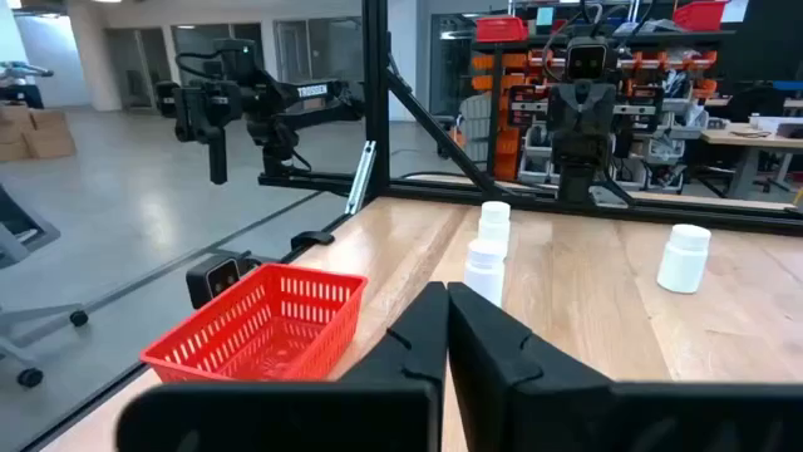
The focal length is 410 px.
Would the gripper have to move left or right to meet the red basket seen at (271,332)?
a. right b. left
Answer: b
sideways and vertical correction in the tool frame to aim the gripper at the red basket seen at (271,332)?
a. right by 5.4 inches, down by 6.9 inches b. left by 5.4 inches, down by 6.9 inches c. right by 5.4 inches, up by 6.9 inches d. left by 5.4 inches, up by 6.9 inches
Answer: b
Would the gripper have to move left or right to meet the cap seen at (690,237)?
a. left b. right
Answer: b
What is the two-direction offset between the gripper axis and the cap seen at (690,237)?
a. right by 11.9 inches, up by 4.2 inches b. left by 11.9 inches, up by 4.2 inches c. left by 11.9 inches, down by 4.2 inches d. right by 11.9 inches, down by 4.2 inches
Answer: d
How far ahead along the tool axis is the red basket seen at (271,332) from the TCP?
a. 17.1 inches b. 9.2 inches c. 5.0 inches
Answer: b
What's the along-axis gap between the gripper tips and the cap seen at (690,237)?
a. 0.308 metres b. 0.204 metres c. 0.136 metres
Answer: a
